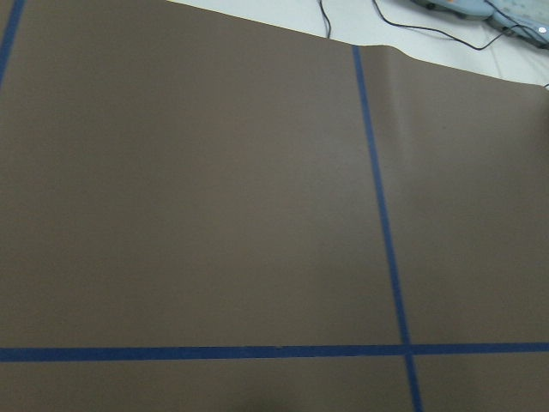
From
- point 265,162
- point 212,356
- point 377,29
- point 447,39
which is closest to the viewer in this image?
point 212,356

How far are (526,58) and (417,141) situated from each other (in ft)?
1.830

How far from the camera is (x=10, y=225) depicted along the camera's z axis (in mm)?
332

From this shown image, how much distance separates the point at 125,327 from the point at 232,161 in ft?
0.623

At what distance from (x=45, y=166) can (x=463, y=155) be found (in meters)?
0.487

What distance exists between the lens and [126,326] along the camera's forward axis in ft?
1.078

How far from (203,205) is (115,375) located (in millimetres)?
164

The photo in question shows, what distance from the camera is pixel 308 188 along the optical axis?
0.434 m

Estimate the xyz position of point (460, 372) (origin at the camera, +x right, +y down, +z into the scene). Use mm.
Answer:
(187, 166, 402)

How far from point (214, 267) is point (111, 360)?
0.368 feet

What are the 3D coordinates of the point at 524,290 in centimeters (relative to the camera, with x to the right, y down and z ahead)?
(29.5, 9.7, 46.9)

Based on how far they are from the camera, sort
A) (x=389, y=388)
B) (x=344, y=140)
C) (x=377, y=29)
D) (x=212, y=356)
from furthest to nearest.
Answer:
(x=377, y=29) → (x=344, y=140) → (x=389, y=388) → (x=212, y=356)

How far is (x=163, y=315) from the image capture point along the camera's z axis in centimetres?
34.0

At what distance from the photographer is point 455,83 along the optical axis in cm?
58.1

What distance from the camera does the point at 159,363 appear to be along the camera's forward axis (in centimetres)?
32.6

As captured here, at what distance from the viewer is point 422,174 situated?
0.492m

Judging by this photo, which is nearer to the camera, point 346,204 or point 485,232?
point 346,204

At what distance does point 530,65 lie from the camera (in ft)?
2.811

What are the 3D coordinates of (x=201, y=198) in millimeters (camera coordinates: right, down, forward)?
(-72, -9, 392)

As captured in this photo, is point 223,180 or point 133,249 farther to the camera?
point 223,180

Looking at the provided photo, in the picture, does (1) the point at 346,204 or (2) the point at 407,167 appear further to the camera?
(2) the point at 407,167

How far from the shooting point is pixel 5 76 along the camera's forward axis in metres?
0.379

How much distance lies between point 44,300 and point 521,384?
0.469m
